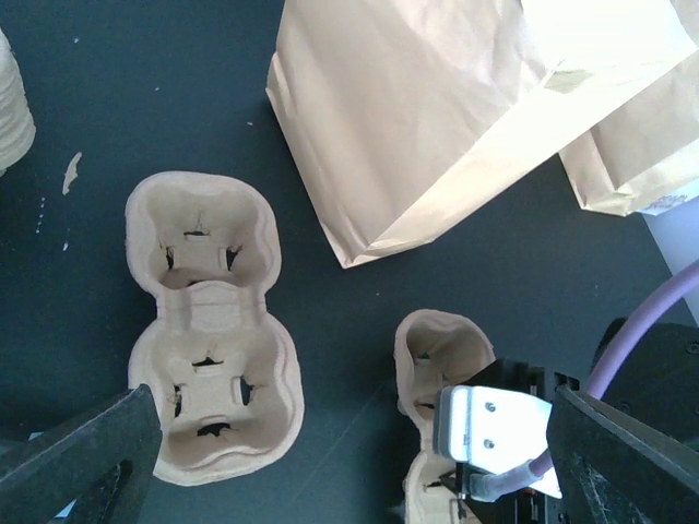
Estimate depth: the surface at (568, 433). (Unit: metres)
0.086 metres.
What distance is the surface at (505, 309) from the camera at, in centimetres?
48.0 centimetres.
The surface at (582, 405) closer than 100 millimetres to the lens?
Yes.
